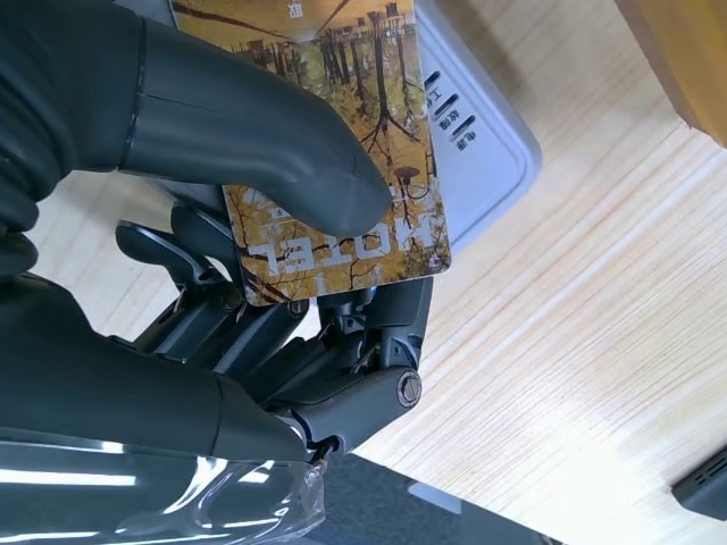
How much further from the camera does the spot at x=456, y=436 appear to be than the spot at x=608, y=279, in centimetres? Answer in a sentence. The spot at x=456, y=436 is farther by 4.2 cm.
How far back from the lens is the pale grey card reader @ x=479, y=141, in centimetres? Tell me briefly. Around 14.0 cm.
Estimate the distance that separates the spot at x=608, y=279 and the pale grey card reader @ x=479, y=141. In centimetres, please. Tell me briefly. Just about 12.0 cm.
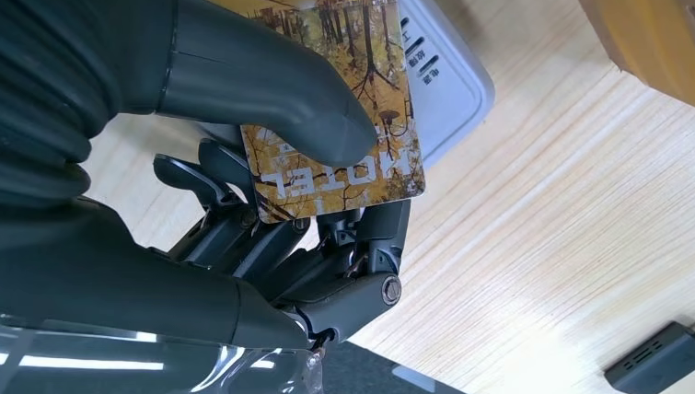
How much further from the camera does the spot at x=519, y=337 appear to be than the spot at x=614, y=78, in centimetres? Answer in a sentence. The spot at x=519, y=337 is farther by 9.0 cm.
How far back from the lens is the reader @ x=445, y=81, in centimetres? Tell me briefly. Around 13.6 cm.
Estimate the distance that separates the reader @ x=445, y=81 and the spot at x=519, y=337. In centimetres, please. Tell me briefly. Just about 21.4 cm.
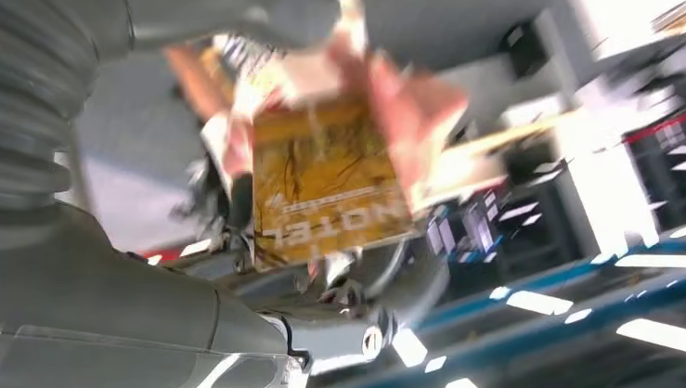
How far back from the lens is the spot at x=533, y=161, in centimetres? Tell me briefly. Around 282.4 cm.
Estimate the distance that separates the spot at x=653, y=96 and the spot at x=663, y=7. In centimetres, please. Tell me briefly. Just about 436.7 cm.
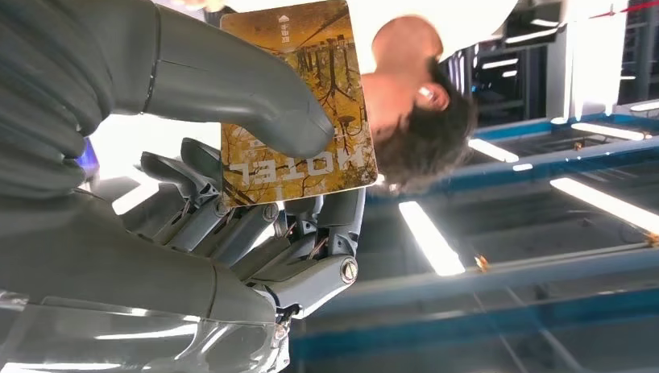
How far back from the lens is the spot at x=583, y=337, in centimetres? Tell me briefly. Around 207.4 cm.
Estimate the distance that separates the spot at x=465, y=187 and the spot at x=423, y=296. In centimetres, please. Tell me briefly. Just about 190.2 cm.
